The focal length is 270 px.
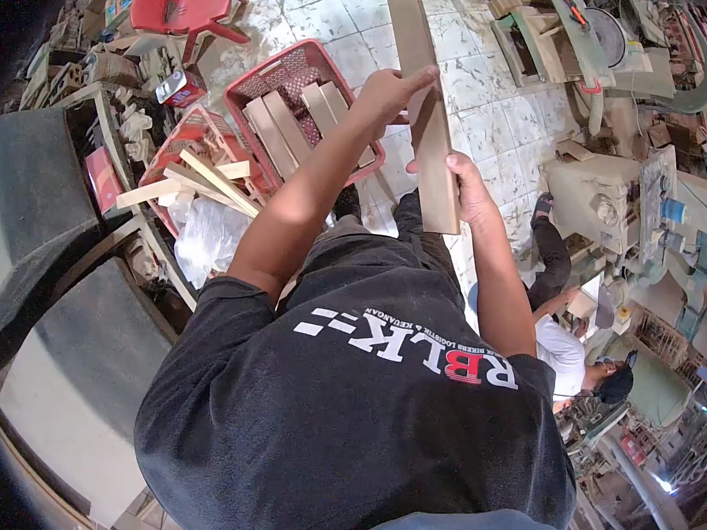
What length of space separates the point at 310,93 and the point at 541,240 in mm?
1417

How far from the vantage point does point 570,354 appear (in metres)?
0.79

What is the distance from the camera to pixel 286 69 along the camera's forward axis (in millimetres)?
935

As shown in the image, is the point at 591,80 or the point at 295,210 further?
the point at 591,80

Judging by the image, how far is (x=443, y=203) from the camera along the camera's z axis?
0.36 m

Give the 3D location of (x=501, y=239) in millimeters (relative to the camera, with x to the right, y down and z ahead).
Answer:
(225, -40, 375)

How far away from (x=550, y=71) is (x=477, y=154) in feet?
2.14

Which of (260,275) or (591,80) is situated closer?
(260,275)

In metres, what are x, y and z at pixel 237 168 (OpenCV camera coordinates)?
(-0.311, -0.252, 0.645)

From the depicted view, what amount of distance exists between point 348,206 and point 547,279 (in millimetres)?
1099

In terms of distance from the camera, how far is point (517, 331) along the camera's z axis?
35.9 centimetres

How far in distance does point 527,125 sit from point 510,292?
146.2cm

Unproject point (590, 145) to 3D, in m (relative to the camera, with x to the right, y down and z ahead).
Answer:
(1.674, -0.890, 1.268)

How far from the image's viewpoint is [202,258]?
2.208 feet

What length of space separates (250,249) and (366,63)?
1.20 metres

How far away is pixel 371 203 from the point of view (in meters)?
1.35

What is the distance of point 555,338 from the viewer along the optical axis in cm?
85.3

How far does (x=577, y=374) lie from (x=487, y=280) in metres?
0.96

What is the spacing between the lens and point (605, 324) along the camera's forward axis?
44.19 inches

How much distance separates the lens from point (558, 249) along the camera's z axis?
1.17 metres
